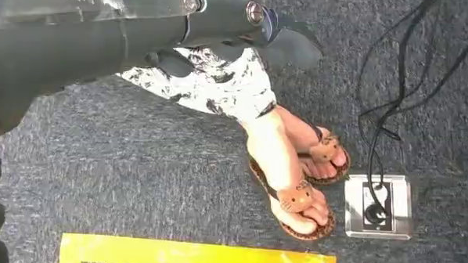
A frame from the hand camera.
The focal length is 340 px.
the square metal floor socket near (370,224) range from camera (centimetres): 64.9
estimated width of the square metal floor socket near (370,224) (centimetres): 12.0
